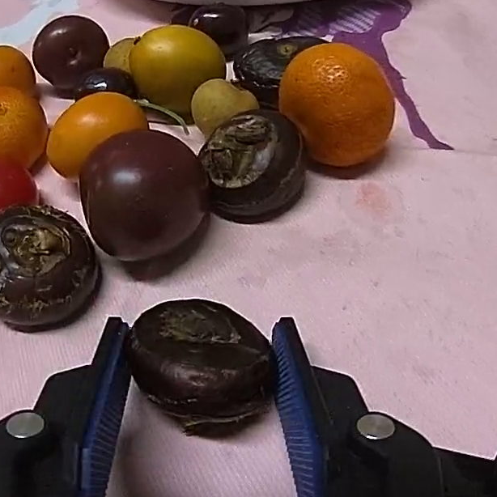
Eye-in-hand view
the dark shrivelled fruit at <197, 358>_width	3 cm.
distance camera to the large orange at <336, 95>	15 cm.
